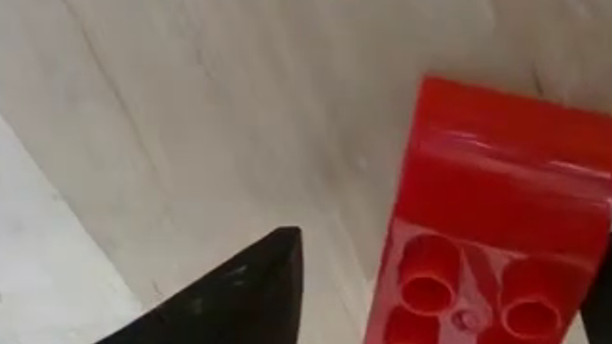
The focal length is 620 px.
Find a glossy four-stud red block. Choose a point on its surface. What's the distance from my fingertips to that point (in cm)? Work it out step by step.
Where the fingertips would meet: pixel (447, 261), depth ≈ 11.0 cm
Glossy four-stud red block: pixel (498, 248), depth ≈ 9.0 cm
Forward = object depth - fingertip depth = 9.0 - 11.0 = -2.0 cm
Right of the fingertips ≈ 0.6 cm
Down from the fingertips ≈ -0.5 cm
Total distance = √(forward² + right² + down²) = √((-2.0)² + 0.6² + (-0.5)²) = 2.1 cm
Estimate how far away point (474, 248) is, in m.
0.09
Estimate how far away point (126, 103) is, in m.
0.11
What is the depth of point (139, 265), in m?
0.13
